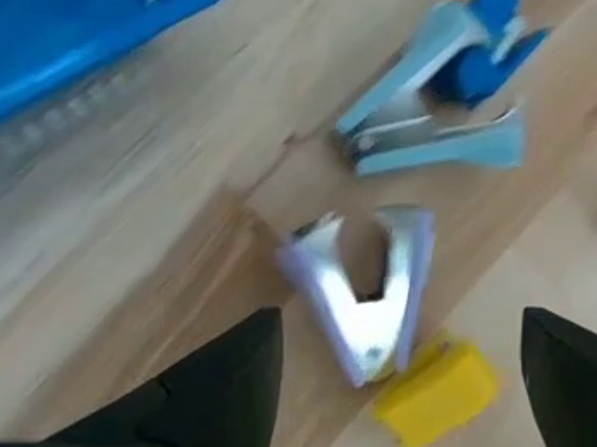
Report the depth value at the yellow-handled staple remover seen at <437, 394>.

16.4 centimeters

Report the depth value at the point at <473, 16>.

16.0 centimeters

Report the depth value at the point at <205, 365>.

8.0 centimeters

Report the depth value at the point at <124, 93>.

16.3 centimeters

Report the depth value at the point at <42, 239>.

15.8 centimeters

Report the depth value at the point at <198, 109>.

16.8 centimeters

